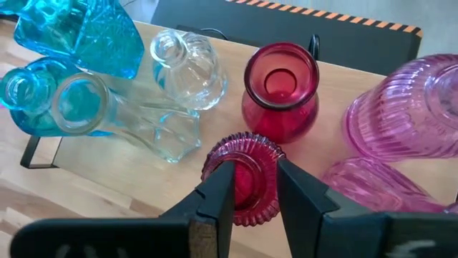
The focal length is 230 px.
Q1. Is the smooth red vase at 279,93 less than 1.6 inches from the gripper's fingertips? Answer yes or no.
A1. No

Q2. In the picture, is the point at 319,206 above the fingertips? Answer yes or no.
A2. No

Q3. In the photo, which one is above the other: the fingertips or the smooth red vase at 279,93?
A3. The smooth red vase at 279,93

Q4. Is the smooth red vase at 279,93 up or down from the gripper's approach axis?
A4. up

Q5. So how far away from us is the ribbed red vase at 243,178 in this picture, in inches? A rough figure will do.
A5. 4

